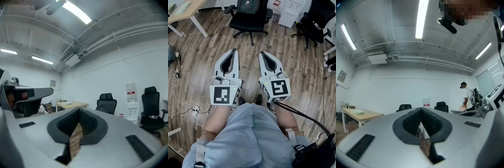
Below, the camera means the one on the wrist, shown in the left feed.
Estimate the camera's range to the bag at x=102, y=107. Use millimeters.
I'd estimate 1029 millimeters.

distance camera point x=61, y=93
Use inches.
The depth is 133.9 inches.

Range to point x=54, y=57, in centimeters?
248.2 centimeters or so.

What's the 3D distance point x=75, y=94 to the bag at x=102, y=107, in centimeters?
The distance is about 163.2 centimeters.

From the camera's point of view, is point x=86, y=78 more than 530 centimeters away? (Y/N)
N

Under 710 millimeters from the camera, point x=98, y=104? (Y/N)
N

